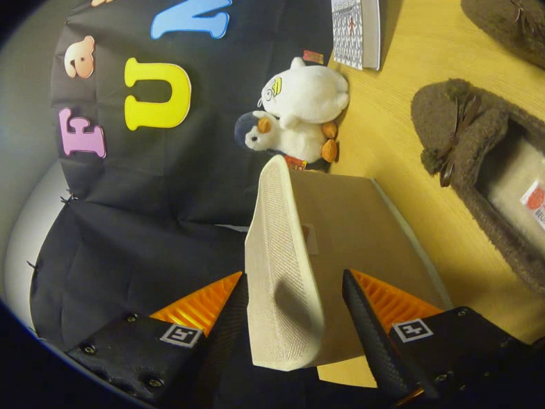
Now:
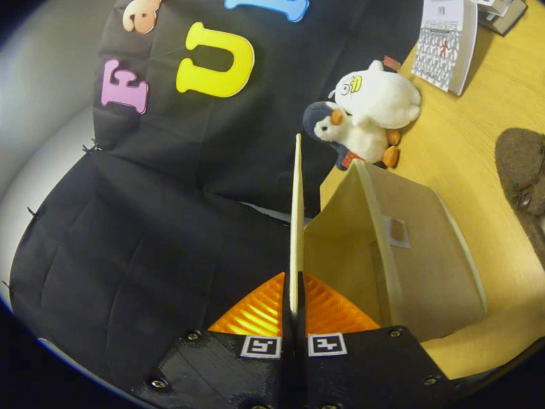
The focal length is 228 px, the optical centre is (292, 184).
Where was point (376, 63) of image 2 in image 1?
[296, 60]
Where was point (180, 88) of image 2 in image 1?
[131, 126]
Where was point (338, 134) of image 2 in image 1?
[271, 141]
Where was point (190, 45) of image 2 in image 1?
[129, 82]
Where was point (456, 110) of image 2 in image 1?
[379, 87]
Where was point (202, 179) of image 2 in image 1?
[175, 209]
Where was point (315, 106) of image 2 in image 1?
[243, 118]
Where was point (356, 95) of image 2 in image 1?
[279, 97]
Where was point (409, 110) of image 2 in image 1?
[336, 99]
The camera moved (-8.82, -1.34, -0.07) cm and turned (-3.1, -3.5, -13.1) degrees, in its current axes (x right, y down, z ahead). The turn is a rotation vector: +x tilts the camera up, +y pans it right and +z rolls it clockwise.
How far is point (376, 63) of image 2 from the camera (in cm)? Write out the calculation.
In image 1: (296, 60)
Lens distortion: too large to triangulate
Estimated depth ≈ 44.0 cm
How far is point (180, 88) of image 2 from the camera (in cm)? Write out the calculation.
In image 1: (131, 126)
Lens distortion: too large to triangulate
Estimated depth ≈ 77.4 cm
